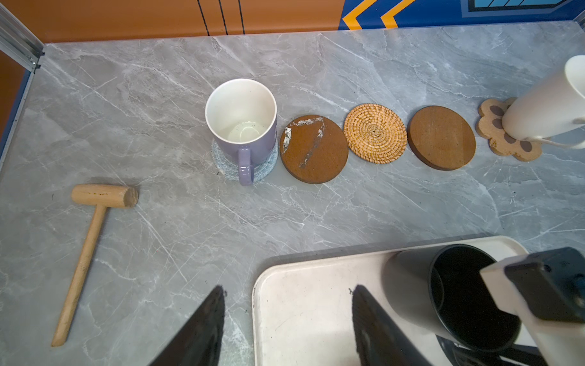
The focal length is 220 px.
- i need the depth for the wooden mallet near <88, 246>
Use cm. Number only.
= 27.8
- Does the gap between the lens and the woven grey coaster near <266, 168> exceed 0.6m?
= No.
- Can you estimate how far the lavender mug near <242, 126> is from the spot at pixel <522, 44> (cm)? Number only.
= 60.1
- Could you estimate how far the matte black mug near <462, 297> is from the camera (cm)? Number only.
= 24.6
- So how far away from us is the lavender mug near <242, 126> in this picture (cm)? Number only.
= 34.4
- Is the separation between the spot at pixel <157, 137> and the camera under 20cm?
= No.
